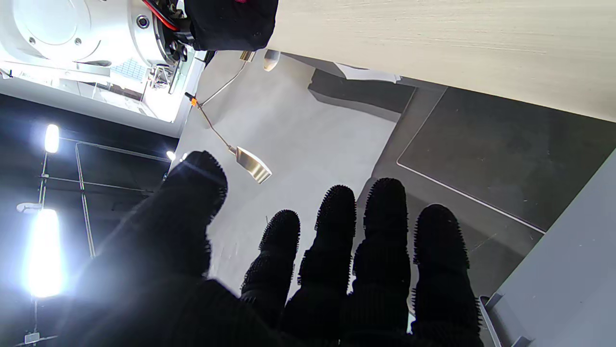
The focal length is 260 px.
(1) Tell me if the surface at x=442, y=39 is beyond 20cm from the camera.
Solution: yes
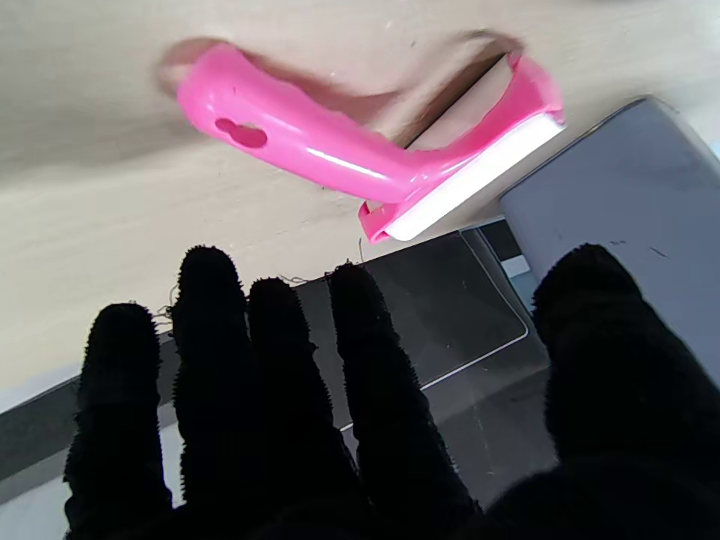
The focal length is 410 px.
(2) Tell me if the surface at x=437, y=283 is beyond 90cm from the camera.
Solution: no
